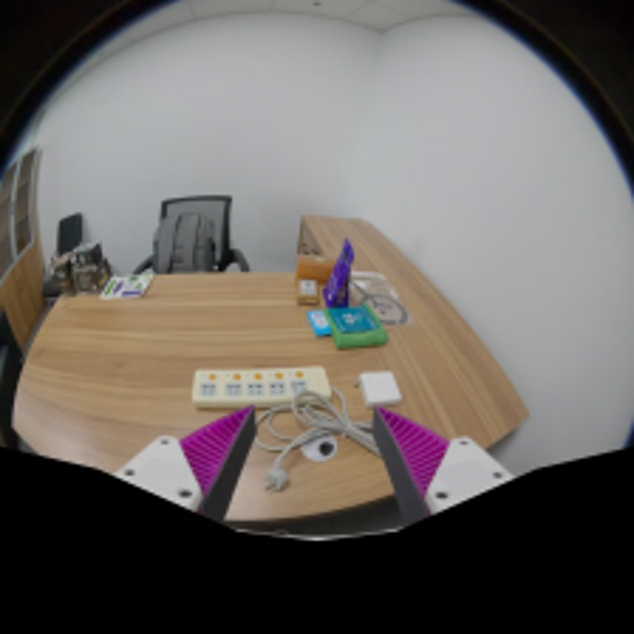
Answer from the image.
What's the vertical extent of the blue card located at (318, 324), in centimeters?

About 2.0cm

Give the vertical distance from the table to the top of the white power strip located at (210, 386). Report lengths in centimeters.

About 3.4cm

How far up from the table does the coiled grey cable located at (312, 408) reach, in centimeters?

About 3.4cm

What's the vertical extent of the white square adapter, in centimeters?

About 2.9cm

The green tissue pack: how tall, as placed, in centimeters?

About 3.2cm

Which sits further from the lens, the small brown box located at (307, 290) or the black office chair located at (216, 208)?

The black office chair

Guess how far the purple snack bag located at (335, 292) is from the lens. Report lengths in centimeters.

About 70.5cm

